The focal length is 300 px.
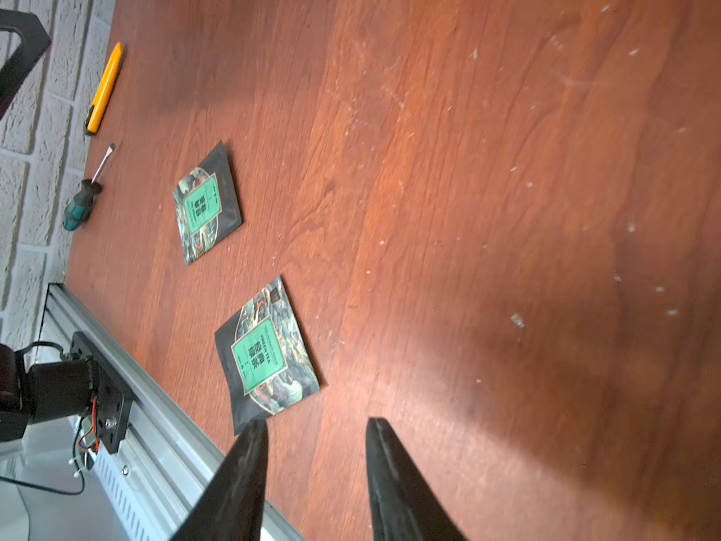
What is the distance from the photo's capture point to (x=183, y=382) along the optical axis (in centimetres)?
26.5

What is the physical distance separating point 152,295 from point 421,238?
298 millimetres

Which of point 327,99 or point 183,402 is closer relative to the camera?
point 327,99

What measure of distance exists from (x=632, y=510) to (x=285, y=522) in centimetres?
17.9

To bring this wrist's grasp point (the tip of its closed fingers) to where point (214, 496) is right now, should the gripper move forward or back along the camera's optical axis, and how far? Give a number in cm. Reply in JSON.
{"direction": "back", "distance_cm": 3.3}

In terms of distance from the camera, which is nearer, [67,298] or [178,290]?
[178,290]

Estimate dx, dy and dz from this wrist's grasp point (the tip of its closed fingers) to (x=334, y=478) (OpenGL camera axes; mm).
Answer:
(-3, -66, -87)

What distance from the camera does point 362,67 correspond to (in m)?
0.197

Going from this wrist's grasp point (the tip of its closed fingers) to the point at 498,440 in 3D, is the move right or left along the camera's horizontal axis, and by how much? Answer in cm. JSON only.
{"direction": "right", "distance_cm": 7.3}

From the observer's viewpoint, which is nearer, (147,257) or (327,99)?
(327,99)

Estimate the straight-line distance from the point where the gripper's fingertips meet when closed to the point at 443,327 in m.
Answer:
0.088

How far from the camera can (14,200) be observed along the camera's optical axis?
0.457m

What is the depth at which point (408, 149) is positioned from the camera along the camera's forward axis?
0.178 metres

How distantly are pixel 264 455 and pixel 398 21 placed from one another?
222 millimetres

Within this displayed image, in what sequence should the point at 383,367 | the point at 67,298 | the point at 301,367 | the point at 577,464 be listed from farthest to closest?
the point at 67,298 > the point at 301,367 > the point at 383,367 > the point at 577,464

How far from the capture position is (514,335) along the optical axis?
147mm

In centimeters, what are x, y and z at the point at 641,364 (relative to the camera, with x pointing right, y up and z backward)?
(10.2, -3.2, -12.8)

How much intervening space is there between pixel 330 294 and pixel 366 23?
0.544 feet

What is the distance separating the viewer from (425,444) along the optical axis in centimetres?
16.0

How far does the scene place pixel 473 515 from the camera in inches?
5.84

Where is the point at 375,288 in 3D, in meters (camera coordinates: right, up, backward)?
(0.007, -0.009, -0.180)

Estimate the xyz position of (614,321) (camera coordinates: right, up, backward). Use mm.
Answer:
(96, -18, -133)

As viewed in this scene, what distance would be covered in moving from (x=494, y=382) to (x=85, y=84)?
78.4 cm

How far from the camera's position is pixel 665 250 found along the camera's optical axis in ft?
0.420

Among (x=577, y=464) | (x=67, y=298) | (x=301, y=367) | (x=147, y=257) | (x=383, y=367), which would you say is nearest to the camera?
(x=577, y=464)

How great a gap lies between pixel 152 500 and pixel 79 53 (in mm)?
703

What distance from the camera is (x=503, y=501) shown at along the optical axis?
14.4cm
